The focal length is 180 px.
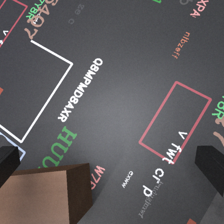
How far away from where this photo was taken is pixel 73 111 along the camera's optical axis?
14.8 cm

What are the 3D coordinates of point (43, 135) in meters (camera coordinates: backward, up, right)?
(-0.149, -0.019, -0.056)

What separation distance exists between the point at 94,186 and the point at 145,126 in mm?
59

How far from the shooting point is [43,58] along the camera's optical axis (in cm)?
16.2

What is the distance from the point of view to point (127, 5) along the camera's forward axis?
0.513 feet

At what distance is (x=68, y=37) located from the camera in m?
0.161

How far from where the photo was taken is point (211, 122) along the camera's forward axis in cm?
12.7

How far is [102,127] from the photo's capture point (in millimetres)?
141

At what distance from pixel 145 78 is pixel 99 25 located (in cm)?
6.3

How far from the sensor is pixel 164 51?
14.3 centimetres

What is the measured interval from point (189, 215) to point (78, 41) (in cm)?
15.9

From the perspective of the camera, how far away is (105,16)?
15.8 cm

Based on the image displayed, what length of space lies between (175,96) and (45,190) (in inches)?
4.19

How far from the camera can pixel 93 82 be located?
14.9 cm

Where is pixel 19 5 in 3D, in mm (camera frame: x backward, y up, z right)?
(-178, 104, -90)

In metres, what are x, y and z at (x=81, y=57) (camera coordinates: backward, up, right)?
(-0.156, 0.047, -0.027)

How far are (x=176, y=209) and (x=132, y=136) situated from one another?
0.057 meters
